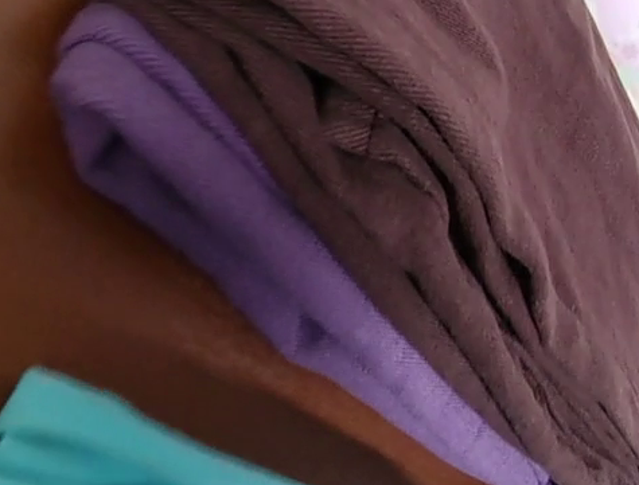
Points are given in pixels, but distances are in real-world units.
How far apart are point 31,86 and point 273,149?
0.056 meters

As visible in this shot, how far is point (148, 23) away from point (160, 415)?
8.6cm

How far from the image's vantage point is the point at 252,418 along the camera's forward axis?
0.463ft

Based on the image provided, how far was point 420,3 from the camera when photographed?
0.140 meters

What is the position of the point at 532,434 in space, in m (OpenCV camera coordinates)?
(0.070, 0.061, 0.167)

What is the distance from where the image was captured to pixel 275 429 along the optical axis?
0.477ft

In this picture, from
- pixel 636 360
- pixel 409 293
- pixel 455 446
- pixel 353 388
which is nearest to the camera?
pixel 409 293

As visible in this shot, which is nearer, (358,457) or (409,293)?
(409,293)

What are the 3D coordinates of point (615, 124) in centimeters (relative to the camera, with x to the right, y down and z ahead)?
(14.1, -5.7, 23.6)

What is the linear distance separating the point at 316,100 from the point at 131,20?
4.2 cm

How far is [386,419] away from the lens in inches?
7.07

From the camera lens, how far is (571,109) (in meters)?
0.210

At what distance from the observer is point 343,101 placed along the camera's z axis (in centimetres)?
11.6

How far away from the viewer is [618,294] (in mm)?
218

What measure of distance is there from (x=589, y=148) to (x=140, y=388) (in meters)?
0.197

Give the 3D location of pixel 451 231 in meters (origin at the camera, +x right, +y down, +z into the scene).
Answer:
(0.032, -0.003, 0.134)

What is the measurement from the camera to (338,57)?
0.112 metres

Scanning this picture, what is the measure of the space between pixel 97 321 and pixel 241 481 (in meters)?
0.048

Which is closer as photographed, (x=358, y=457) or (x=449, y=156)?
(x=449, y=156)

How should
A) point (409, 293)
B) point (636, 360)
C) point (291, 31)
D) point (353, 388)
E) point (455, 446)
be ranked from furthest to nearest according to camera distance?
point (636, 360) → point (455, 446) → point (353, 388) → point (409, 293) → point (291, 31)

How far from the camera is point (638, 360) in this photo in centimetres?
21.6

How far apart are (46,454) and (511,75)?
0.172 metres

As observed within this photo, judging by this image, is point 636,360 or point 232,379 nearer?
point 232,379
